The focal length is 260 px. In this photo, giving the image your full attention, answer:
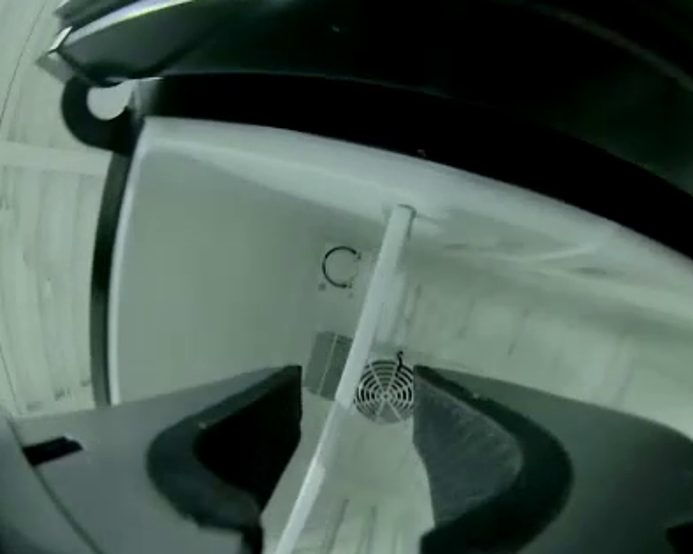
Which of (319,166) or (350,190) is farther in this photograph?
(350,190)

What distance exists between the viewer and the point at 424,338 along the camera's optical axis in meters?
0.291

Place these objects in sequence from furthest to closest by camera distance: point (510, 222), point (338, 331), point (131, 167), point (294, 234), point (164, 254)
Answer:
1. point (338, 331)
2. point (294, 234)
3. point (164, 254)
4. point (131, 167)
5. point (510, 222)

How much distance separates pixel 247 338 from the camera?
0.793 feet

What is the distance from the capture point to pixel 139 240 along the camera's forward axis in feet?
0.363

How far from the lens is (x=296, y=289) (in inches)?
11.90

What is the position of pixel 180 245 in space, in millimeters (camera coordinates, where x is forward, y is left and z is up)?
(136, 93, 16)

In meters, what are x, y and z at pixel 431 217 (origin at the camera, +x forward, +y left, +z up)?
(0.109, -0.037, 0.025)

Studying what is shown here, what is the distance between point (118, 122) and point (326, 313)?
263 millimetres

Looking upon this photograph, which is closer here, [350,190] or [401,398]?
[350,190]

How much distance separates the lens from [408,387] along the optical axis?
0.289 meters

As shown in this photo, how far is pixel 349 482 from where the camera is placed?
0.334 meters

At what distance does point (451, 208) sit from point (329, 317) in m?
0.245

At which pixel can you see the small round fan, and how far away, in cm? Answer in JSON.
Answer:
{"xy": [387, 391], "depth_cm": 29.5}

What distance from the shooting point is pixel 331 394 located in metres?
0.327

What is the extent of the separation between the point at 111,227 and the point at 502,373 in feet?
1.196

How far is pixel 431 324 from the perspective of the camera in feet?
0.941

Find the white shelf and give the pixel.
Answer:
(370,324)

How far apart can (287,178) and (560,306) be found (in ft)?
1.014
